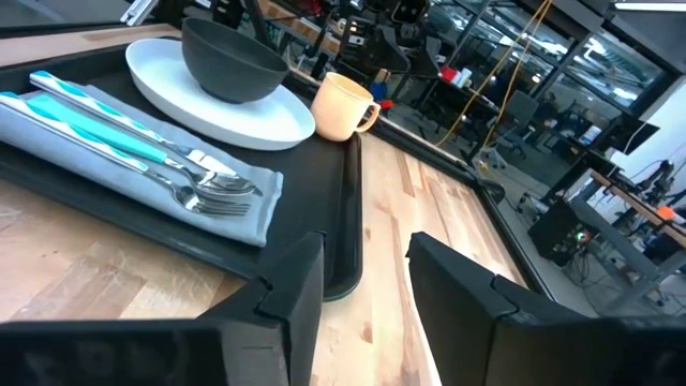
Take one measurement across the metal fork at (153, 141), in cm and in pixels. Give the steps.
Real size ≈ 20.8 cm
Endpoints: (30, 75), (244, 190)
Size in the image = √((244 - 30)² + (190 - 75)²) = 243 px
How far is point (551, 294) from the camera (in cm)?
48.6
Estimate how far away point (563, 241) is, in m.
3.028
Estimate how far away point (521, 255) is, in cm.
56.4
